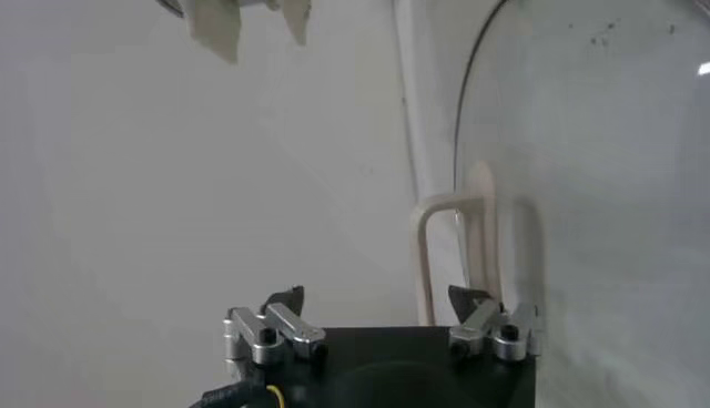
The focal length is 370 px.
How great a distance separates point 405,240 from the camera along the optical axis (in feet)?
2.023

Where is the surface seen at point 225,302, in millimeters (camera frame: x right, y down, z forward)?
(-225, 161, 617)

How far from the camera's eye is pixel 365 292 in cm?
62.2

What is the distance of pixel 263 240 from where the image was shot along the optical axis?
61.0cm

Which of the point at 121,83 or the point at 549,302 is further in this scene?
the point at 121,83

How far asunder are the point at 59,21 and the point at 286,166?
0.417m

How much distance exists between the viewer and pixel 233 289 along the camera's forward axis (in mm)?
616

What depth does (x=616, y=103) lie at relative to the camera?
13.7cm

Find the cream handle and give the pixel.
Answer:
[423,246]

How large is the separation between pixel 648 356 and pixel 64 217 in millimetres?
743

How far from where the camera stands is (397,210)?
0.613m

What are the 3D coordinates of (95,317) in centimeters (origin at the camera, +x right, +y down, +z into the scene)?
(-44.2, 18.5, 60.7)

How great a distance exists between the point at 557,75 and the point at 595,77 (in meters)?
0.026

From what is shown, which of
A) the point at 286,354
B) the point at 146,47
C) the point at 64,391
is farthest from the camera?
the point at 64,391

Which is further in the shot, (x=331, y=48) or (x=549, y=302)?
(x=331, y=48)

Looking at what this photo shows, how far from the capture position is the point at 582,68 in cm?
15.2

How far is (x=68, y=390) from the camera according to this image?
24.23 inches
